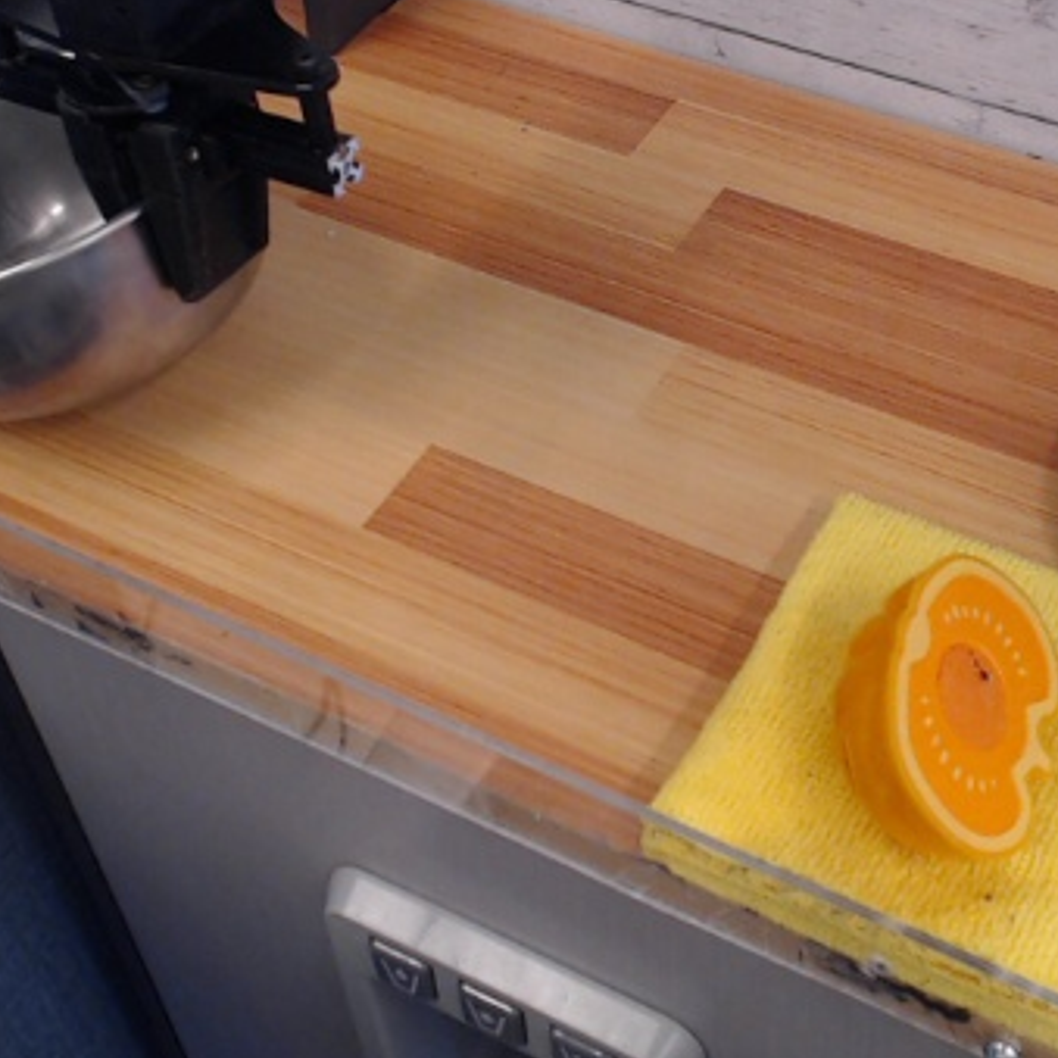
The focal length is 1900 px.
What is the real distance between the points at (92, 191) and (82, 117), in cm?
2.2
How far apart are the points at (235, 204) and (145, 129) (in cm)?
3.4
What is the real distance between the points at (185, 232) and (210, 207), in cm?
1.0
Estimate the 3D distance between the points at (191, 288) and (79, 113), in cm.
4.7
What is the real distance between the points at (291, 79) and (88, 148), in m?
0.06
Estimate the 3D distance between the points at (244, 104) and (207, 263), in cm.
3.8
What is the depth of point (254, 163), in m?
0.41
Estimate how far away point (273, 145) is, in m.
0.41
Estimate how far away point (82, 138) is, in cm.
42.4
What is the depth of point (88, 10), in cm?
40.0
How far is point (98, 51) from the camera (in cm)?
40.5
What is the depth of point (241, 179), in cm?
44.2
